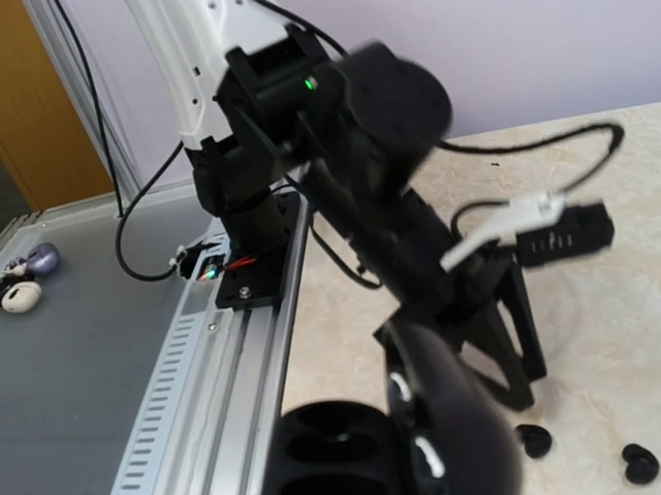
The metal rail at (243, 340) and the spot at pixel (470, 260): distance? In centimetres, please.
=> about 25.0 centimetres
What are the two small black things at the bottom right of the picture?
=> They look like black earbuds.
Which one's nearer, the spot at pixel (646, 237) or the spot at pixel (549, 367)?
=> the spot at pixel (549, 367)
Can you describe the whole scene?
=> A black robot arm with cables is mounted near a metal frame and reaches over a pale, marbled surface. Two small black items lie on that surface, while a few small rounded items, some purple and some cream, sit on a grey surface at the left. A pale wall is behind, with a brown panel at the top left.
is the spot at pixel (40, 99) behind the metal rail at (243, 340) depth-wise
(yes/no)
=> yes
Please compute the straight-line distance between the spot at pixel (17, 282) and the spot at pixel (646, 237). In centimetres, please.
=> about 75.8 centimetres
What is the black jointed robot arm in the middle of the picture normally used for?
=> It is normally used to pick up and move objects.
